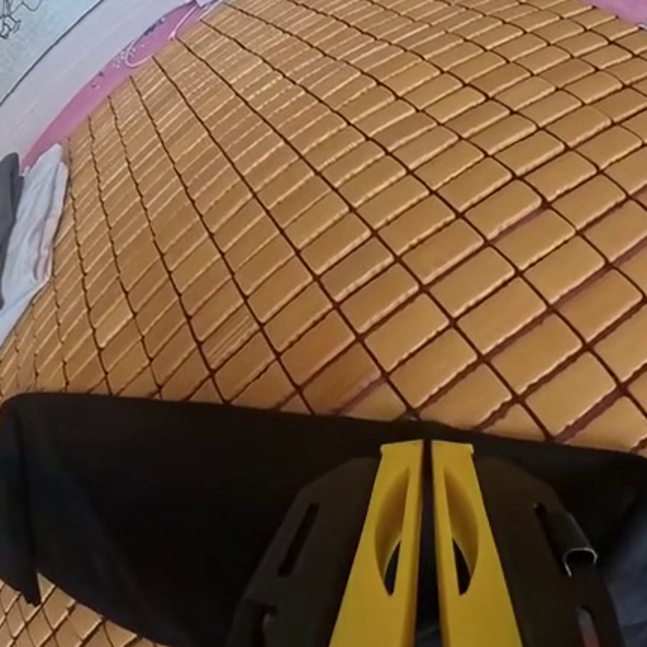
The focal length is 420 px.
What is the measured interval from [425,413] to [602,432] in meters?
0.09

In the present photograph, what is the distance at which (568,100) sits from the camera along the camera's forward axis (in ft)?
0.81

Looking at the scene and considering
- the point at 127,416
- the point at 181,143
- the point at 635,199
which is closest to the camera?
the point at 635,199

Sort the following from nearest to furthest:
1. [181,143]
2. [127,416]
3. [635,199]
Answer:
[635,199], [127,416], [181,143]

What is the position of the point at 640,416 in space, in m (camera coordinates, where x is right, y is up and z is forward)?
(0.142, -0.035, 0.151)

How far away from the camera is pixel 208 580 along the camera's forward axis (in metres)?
0.20

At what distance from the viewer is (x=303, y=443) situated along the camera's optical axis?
0.21m

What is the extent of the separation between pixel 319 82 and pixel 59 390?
340mm

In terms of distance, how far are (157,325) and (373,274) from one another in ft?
0.54

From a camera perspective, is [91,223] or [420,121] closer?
[420,121]

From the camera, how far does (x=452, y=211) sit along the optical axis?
241 millimetres

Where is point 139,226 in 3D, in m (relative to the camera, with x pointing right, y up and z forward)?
(-0.167, 0.092, 0.376)

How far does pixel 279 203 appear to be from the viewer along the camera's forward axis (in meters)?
0.30

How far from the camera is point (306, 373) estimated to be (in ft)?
0.77

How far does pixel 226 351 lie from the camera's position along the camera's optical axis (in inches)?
10.50

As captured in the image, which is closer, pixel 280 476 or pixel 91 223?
pixel 280 476

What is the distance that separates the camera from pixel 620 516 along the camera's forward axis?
0.411 ft

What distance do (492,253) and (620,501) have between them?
142mm

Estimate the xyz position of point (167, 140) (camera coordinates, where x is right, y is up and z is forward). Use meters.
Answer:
(-0.165, 0.193, 0.426)

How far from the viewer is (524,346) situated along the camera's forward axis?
188mm

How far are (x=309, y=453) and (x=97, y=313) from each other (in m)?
0.25

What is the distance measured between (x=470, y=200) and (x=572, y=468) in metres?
0.16

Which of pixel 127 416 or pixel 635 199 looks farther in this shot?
pixel 127 416
